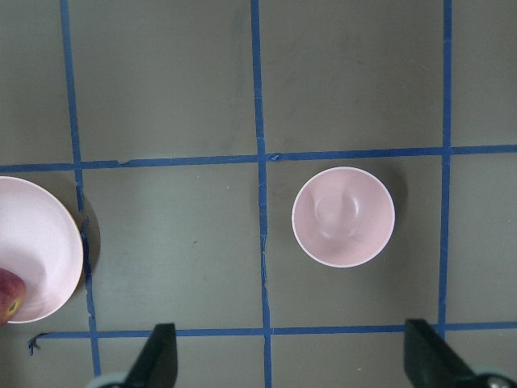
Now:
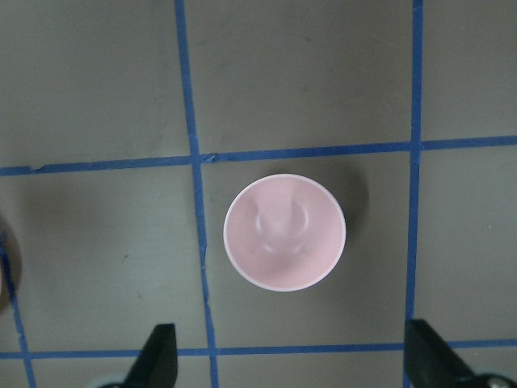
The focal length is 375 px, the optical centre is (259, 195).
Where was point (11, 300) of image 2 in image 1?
[86, 281]
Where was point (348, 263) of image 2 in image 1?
[389, 251]
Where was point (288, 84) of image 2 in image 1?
[343, 97]
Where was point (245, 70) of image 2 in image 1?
[308, 85]
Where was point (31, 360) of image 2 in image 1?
[98, 340]
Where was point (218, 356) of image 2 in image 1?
[272, 336]
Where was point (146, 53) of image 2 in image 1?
[226, 69]
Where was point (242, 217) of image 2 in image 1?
[302, 207]
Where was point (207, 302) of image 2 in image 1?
[264, 285]
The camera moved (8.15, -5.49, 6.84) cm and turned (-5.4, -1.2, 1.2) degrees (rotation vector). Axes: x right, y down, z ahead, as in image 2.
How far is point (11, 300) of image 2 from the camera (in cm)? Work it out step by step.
Match in image 1: (86, 281)
Lens distortion: small
Corrected for the turn = (86, 281) rotated by (5.4, 1.2, -1.2) degrees = (100, 247)
Parallax in x = 100 − 11 = 89 px
Pixels from centre = 100 − 259 = -159 px
Depth = (focal length × move right − pixels from centre × move ahead) / parallax = (375 × 8.15 − (-159) × 6.84) / 89 = (3056.25 − (-1087.56)) / 89 = 4143.81 / 89 = 46.6 cm
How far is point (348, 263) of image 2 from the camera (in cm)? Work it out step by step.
Match in image 1: (389, 251)
Lens distortion: small
Corrected for the turn = (389, 251) rotated by (5.4, 1.2, -1.2) degrees = (397, 213)
Parallax in y = 213 − 263 = -50 px
Pixels from centre = 213 − 195 = 18 px
Depth = (focal length × move down − pixels from centre × move ahead) / parallax = (375 × (-5.49) − 18 × 6.84) / (-50) = (-2058.75 − 123.12) / (-50) = -2181.87 / (-50) = 43.6 cm
